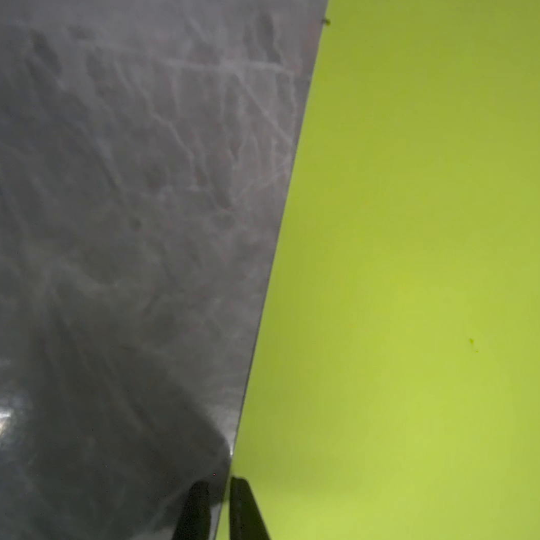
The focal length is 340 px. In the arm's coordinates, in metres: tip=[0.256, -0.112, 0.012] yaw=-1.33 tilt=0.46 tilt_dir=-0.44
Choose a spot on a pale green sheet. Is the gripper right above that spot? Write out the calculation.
Pale green sheet: at (510, 205)
Spot straight below the gripper: (222, 489)
Offset right in the picture: about 0.092 m
Offset up in the picture: about 0.076 m
Picture right, in the arm's axes = (cos(yaw), sin(yaw)) = (cos(-1.33), sin(-1.33)) = (0.238, -0.971)
Picture up, in the arm's axes = (-sin(yaw), cos(yaw)) = (0.971, 0.238)
Move = offset right * picture right + offset up * picture up = 0.092 * (0.238, -0.971) + 0.076 * (0.971, 0.238) = (0.096, -0.071) m
Target = tip + move = (0.256, -0.112) + (0.096, -0.071) = (0.352, -0.183) m
Distance to move = sqrt(0.096^2 + (-0.071)^2) = 0.119 m
Lined up (within 0.02 m)? 0.119 >= 0.02, so no
